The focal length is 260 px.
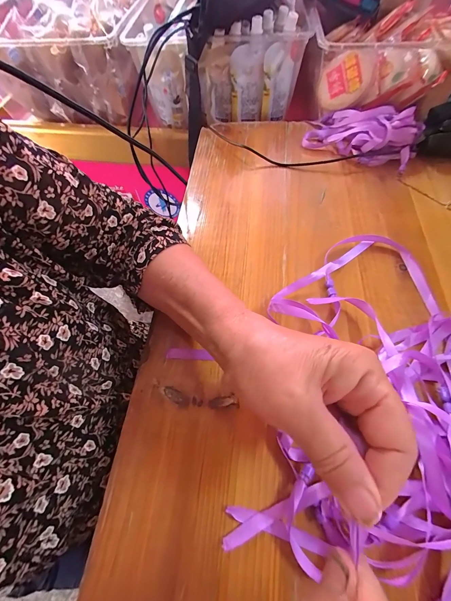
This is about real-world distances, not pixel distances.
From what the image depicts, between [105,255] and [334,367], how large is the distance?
22.8 centimetres

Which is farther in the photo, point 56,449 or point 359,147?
point 359,147

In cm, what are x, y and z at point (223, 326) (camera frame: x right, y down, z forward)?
(-0.1, 1.7, 16.8)

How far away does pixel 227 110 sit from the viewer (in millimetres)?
483

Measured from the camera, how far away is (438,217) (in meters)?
0.330

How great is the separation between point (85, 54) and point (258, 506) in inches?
26.05

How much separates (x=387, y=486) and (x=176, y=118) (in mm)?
597

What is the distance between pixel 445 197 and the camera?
13.56 inches

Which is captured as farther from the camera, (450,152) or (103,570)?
(450,152)

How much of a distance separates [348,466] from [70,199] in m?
0.262

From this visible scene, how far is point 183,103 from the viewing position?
481 millimetres

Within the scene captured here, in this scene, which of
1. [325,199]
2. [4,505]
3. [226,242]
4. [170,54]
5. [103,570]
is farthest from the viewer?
[170,54]

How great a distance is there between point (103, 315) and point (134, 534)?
196 mm

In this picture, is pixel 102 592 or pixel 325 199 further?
pixel 325 199

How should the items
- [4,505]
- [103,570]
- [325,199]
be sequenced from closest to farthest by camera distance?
[4,505]
[103,570]
[325,199]

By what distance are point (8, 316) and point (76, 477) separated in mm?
153

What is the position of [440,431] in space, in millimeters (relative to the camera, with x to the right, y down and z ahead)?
(170, 104, 208)

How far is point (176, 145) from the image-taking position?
507mm

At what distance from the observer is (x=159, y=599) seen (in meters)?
0.179

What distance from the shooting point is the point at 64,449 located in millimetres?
215

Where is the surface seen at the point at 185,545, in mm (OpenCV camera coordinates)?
(-30, 180, 193)

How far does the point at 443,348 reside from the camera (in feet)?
0.812

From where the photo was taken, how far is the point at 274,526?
0.625ft
